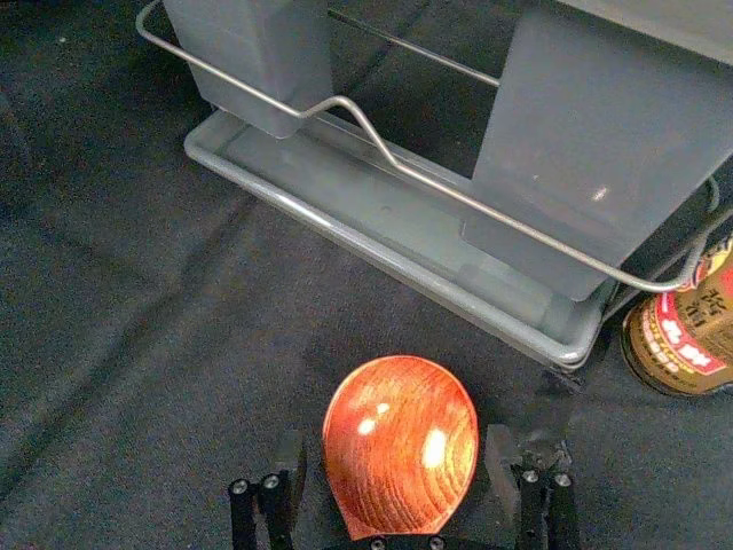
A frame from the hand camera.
**Question:** How distant is the point at [331, 187] from the spoon bowl at [402, 441] in millimetres? Leave out the unit.
**Answer:** 142

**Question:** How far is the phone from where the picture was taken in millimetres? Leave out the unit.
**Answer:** phone not found

**Question:** Check whether the point at [36, 21] lies at a greater depth than the point at [167, 323]. Return a boolean.
**Answer:** true

**Question:** Measure the straight-line distance from the point at [395, 94] to the point at [660, 77]. Report lengths in millimetres. Leave out the unit.
**Answer:** 210

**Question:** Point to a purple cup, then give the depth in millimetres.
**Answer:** can't see any purple cup

